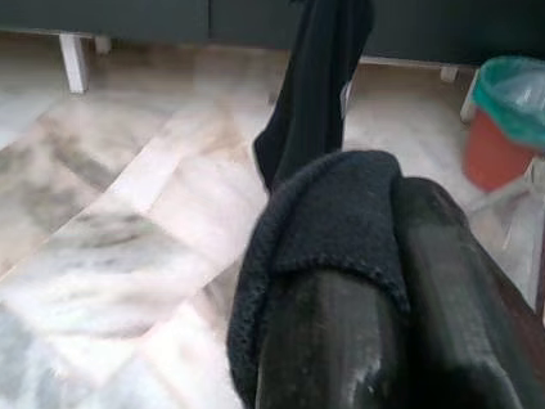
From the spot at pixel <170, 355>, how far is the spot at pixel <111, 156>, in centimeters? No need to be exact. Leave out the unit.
56

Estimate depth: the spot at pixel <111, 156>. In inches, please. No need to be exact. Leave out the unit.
49

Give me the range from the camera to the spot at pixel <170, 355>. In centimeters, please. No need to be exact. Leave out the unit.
87

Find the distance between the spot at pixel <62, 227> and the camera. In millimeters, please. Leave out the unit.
1072

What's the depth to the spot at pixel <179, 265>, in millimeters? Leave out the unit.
1016

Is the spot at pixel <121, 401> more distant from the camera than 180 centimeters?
nope

